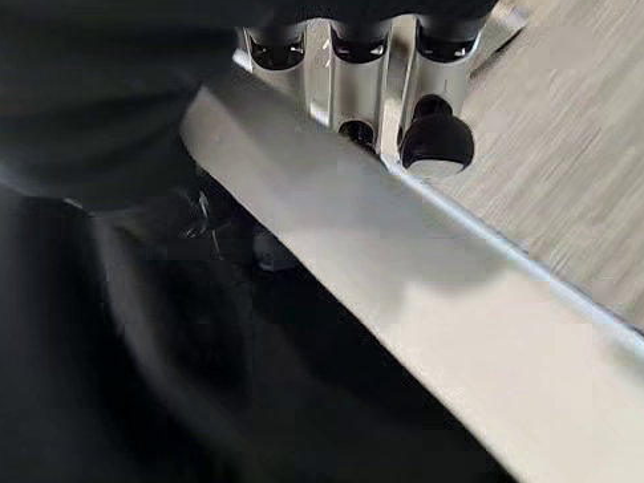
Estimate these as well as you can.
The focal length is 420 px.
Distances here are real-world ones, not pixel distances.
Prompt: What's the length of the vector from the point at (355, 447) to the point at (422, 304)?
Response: around 61 mm

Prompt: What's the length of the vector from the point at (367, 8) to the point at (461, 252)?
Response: around 49 mm

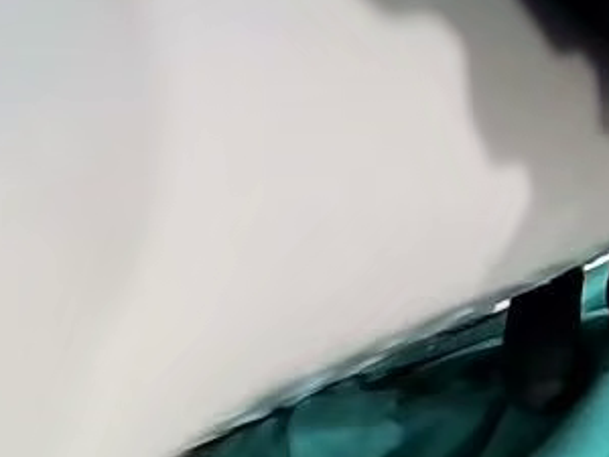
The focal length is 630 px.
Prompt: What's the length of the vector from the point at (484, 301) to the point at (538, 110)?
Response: around 23 mm

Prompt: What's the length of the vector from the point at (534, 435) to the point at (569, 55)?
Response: around 73 mm

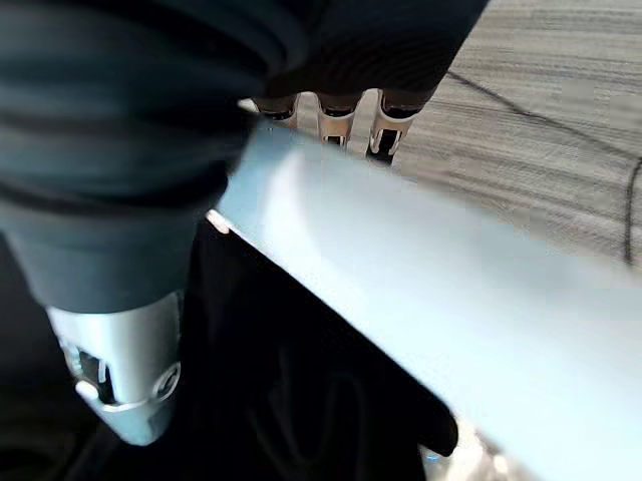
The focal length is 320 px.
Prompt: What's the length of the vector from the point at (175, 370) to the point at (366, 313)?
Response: around 55 mm

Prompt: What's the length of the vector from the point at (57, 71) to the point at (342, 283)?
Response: around 56 mm

